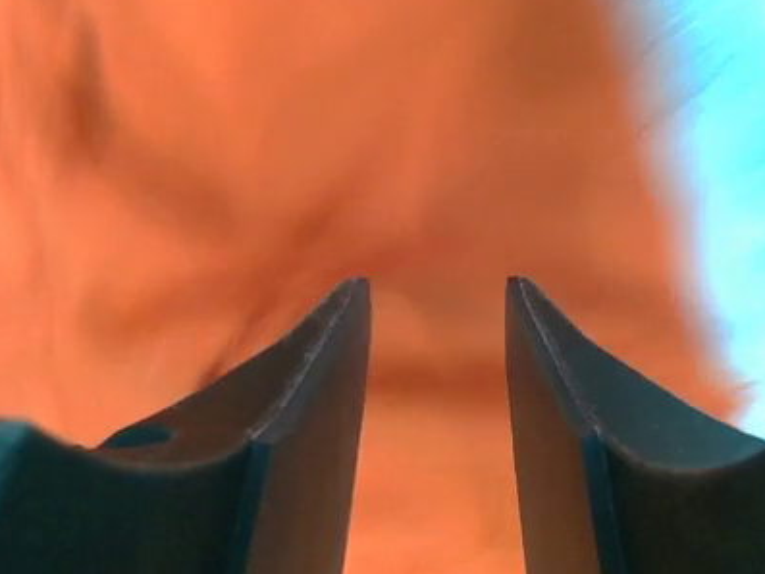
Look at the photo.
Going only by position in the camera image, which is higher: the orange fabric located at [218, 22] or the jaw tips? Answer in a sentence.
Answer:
The orange fabric located at [218, 22] is higher in the camera image.
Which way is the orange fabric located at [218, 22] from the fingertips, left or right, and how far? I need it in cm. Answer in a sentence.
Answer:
For the fingers to line up with the orange fabric, the hand should shift 5.2 cm left.
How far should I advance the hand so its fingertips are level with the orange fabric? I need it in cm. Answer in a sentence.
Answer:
Moving straight along its axis, the tool tip reaches the level of the orange fabric after 6.6 cm.
